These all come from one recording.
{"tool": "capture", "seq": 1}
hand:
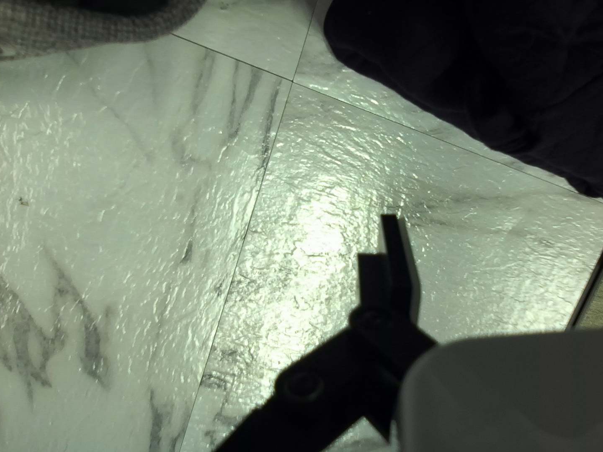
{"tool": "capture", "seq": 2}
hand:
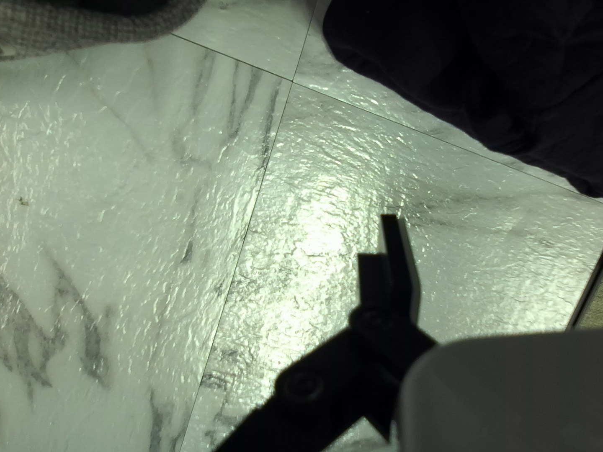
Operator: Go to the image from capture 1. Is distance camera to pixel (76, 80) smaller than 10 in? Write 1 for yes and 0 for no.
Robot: 1
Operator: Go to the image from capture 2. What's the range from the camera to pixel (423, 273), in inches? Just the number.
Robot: 12.7
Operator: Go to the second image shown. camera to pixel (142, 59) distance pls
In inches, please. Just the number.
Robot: 8.9
